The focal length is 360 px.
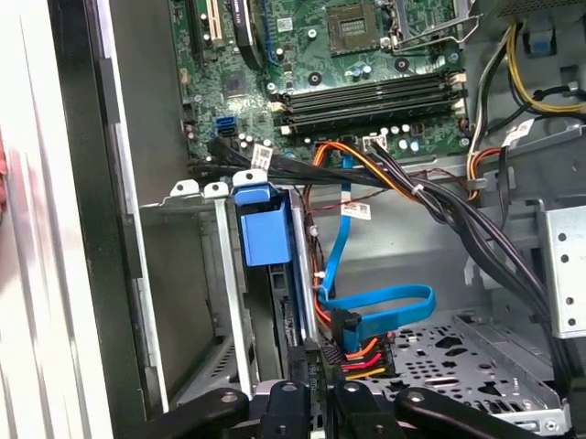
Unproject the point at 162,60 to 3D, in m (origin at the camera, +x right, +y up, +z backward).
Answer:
(-0.104, 0.132, -0.289)

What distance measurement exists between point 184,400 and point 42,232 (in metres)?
0.263

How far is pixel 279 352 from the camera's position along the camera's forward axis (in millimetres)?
189

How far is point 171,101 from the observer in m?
0.295

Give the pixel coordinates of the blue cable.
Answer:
(338, 247)

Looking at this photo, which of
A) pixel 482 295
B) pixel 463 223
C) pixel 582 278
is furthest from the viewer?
pixel 482 295

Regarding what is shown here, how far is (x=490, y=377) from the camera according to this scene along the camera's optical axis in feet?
0.726

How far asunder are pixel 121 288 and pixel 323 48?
25.9 cm

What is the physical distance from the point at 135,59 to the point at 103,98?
76mm

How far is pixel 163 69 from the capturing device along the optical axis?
0.945 feet

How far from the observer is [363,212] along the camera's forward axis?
0.277 m

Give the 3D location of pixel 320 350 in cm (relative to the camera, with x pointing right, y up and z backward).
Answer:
(1.2, -5.4, -15.6)

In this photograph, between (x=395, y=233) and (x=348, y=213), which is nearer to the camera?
(x=348, y=213)

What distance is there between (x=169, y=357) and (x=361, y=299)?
0.123 m

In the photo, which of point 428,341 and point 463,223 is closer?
point 463,223

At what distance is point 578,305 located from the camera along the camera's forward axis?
0.167m

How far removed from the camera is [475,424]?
0.310 feet

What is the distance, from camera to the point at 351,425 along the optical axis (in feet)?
0.302
